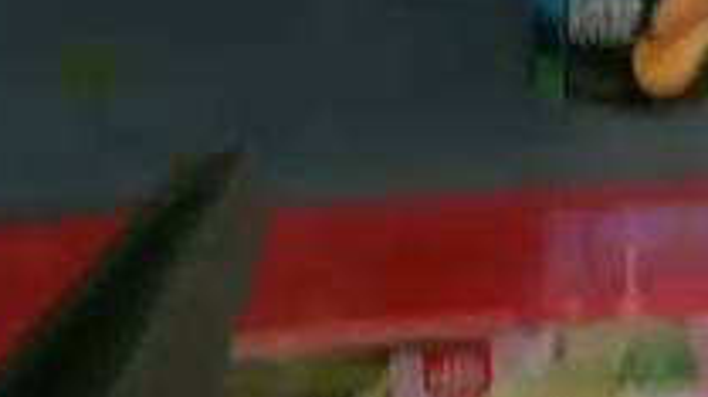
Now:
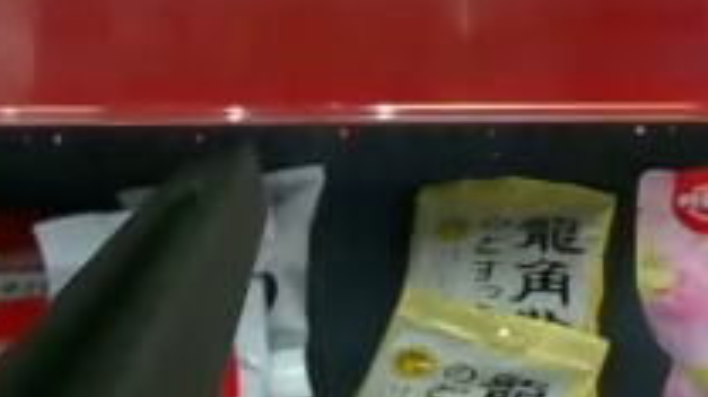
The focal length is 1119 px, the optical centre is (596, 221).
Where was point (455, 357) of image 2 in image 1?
out of view
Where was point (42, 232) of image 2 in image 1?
out of view
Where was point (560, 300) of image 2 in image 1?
out of view
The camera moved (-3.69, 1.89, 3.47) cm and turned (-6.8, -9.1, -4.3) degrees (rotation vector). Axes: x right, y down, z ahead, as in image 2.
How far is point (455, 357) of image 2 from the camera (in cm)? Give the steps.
Same point in image 1: out of view, so can't triangulate
Depth by eye ≈ 69.4 cm
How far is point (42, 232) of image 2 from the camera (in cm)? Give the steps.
Same point in image 1: out of view, so can't triangulate
Depth by eye ≈ 70.6 cm
